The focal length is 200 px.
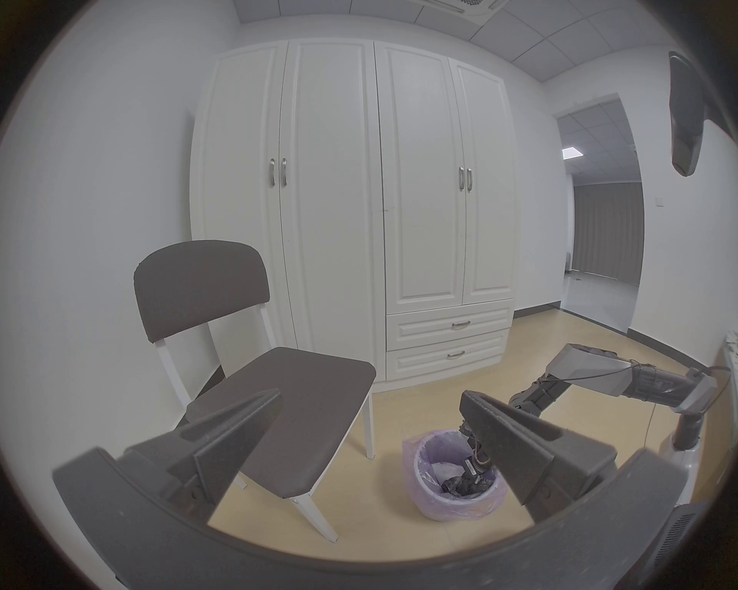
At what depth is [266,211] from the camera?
67.0cm

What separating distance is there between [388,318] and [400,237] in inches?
13.78

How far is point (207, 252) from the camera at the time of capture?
423 millimetres

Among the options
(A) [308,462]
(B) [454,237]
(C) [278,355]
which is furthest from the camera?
(B) [454,237]

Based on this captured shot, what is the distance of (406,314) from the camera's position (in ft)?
2.92

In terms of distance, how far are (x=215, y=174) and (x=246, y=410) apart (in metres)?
0.92

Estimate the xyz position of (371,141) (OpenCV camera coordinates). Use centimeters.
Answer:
(1.3, -61.4, 66.8)

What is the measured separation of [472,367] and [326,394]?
100.5 cm

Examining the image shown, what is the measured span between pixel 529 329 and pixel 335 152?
2013 mm

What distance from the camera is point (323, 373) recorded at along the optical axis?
49.4 centimetres

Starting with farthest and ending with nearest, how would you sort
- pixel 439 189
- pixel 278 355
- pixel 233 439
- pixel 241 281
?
pixel 439 189
pixel 278 355
pixel 241 281
pixel 233 439

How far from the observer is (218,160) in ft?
1.87

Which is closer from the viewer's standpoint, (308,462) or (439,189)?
(308,462)

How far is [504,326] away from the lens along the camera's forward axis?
1.04 meters

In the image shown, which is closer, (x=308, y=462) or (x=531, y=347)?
(x=308, y=462)

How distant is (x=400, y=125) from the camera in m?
0.67

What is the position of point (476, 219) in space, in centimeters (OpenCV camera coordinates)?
(51.2, -36.3, 83.6)

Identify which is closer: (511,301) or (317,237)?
(317,237)

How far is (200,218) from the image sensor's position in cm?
61.6

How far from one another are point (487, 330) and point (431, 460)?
782 millimetres

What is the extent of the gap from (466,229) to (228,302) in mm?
970

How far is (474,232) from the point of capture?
851mm

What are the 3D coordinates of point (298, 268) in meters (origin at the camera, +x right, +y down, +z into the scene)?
(-0.272, -0.110, 0.752)
